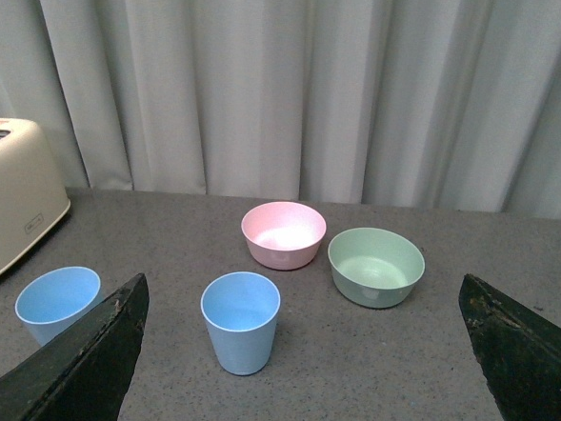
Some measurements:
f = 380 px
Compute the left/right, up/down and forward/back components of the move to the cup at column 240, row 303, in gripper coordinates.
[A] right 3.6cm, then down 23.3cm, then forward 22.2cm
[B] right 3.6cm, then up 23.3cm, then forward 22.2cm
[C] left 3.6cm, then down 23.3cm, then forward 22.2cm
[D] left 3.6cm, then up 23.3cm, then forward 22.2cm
[C]
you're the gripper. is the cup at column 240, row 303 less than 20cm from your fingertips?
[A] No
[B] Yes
[A]
